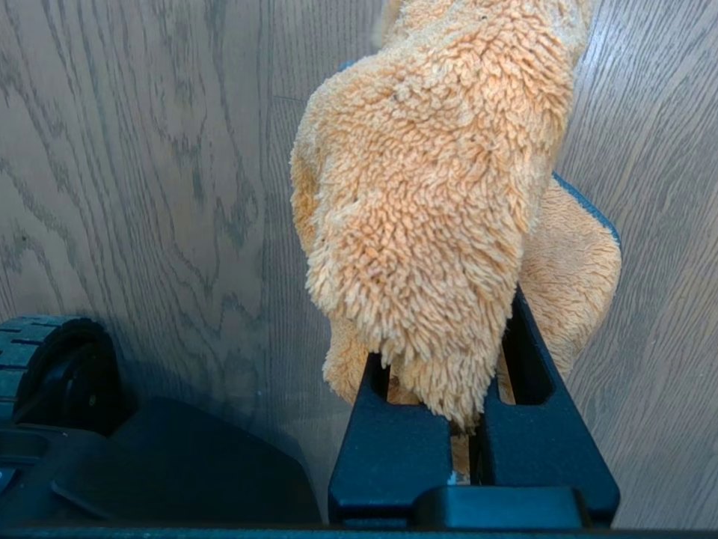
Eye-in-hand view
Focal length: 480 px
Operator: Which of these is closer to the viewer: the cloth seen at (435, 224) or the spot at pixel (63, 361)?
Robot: the cloth seen at (435, 224)
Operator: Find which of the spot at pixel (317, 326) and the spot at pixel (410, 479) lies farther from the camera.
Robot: the spot at pixel (317, 326)
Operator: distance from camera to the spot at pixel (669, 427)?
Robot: 49.4 cm
